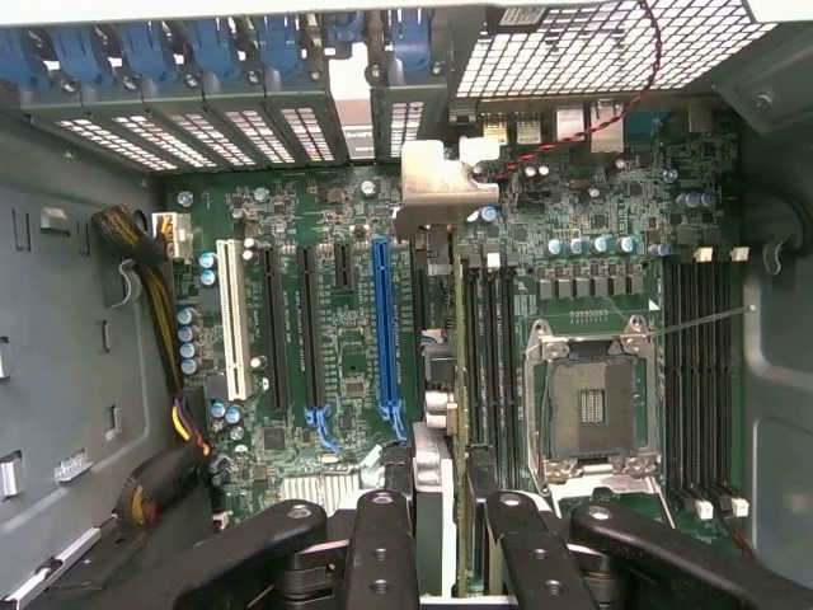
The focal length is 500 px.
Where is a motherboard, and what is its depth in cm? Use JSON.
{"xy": [325, 339], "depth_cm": 27.9}
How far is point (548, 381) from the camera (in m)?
0.283
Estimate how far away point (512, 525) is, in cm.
10.2
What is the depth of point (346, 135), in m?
0.219
